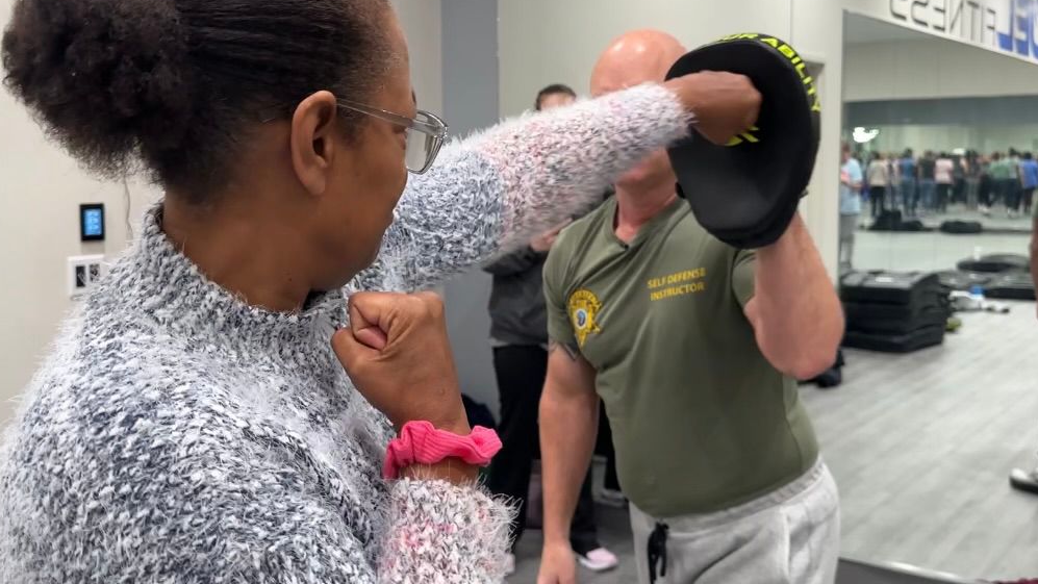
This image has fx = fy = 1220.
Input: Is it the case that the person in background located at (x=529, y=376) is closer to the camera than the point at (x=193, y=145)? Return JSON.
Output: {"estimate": false}
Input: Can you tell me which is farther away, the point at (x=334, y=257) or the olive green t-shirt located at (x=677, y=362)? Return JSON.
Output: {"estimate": "olive green t-shirt located at (x=677, y=362)"}
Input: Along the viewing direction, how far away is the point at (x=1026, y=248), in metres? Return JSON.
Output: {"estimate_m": 3.43}
